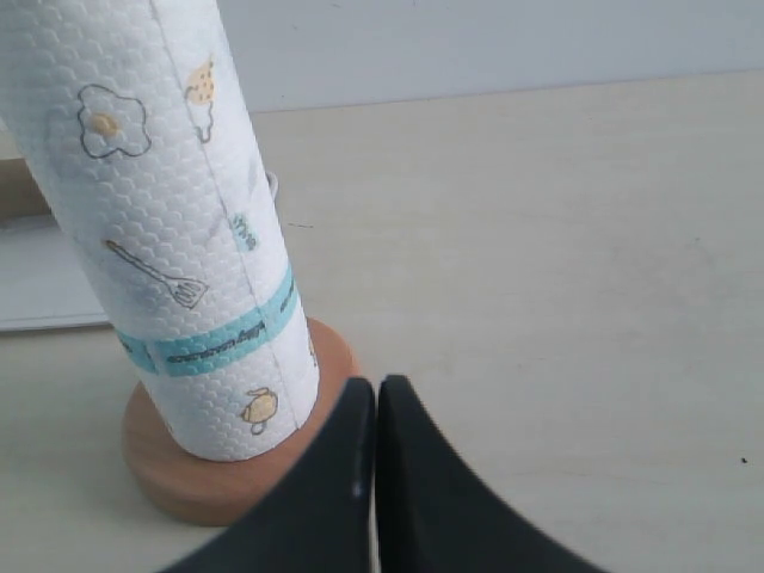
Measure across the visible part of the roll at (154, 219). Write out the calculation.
Real size ≈ 6.7 cm
Opposite edges: (72, 245), (269, 185)
Size in pixels = sqrt((269 - 72)^2 + (245 - 185)^2) = 206 px
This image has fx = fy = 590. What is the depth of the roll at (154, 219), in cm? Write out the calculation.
Depth = focal length * real size / size in pixels = 590 * 6.7 / 206 = 19.2 cm
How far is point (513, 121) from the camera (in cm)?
59.0
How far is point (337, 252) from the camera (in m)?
0.443
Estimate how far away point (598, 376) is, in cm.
32.3
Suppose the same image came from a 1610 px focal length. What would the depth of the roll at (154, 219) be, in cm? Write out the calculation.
Depth = focal length * real size / size in pixels = 1610 * 6.7 / 206 = 52.4 cm
